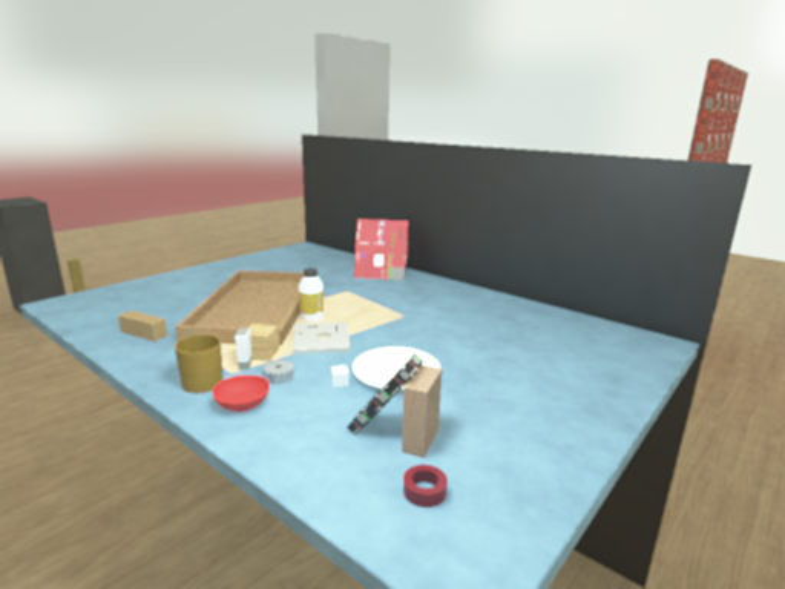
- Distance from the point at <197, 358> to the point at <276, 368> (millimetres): 128
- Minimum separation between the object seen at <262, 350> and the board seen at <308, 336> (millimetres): 26
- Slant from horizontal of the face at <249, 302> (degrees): 0
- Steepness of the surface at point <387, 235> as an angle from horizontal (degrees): 60
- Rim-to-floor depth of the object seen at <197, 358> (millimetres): 65
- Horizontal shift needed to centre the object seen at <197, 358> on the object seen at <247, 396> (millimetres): 101
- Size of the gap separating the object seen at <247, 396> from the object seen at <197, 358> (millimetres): 26
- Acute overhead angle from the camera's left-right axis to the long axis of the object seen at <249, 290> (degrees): 87
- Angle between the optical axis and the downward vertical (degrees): 70
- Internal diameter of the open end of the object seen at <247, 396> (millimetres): 81
